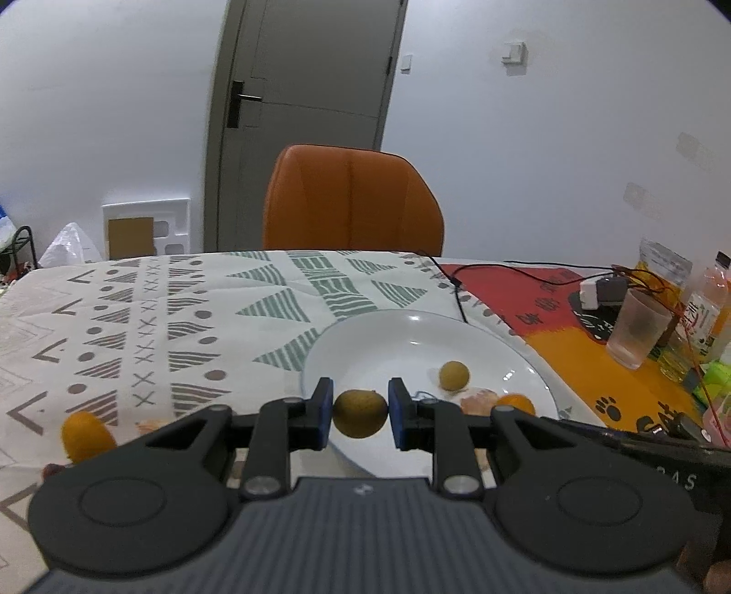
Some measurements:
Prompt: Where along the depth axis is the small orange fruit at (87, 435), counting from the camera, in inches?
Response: 5.6 inches.

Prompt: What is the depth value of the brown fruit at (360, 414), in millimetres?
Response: 127 millimetres.

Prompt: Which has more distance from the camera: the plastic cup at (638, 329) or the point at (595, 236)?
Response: The point at (595, 236).

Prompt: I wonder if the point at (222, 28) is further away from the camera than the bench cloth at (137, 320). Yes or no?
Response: Yes.

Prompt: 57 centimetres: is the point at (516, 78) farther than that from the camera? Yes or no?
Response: Yes.

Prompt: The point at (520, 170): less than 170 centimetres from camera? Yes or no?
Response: Yes.

